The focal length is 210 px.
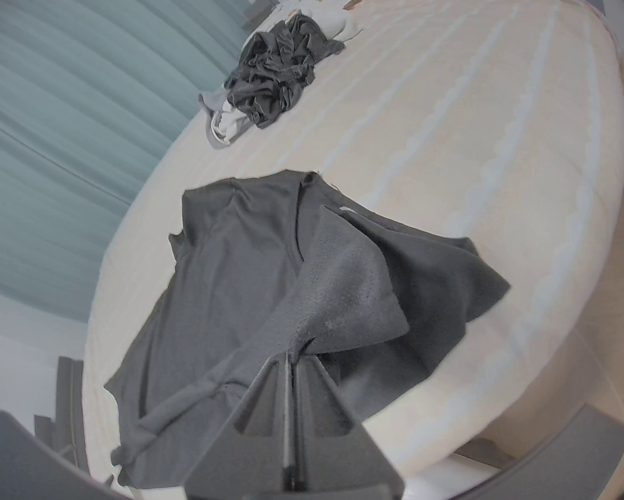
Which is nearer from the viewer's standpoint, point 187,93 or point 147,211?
point 147,211

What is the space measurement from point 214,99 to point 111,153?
1292 millimetres

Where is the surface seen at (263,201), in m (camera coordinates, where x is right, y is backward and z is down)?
(-0.059, -0.248, -0.060)

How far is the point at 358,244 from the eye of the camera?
0.14m

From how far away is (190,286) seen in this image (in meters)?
0.26

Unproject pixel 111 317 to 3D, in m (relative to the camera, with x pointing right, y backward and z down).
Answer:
(-0.639, -0.477, 0.226)

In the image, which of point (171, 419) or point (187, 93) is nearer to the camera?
point (171, 419)

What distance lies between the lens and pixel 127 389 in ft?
0.87

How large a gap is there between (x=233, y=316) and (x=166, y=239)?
32.7cm

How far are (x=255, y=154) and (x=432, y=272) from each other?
0.31m

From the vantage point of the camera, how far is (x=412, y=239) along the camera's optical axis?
12.7 cm

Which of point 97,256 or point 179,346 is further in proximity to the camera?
point 97,256

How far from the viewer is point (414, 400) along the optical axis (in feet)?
0.36

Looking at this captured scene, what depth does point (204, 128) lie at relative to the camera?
0.63 meters

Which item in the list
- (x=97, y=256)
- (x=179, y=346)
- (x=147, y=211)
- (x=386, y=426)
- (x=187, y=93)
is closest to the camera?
(x=386, y=426)

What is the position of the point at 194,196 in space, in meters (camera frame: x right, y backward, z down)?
(-0.209, -0.333, -0.095)

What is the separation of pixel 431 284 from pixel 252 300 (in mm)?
156

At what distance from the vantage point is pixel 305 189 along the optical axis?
8.84 inches

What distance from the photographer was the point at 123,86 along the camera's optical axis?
75.0 centimetres

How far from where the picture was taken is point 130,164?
1065 mm

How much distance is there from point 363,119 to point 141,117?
152.3 cm

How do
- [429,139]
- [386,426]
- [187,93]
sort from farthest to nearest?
[187,93]
[429,139]
[386,426]

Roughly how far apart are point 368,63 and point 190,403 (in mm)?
544
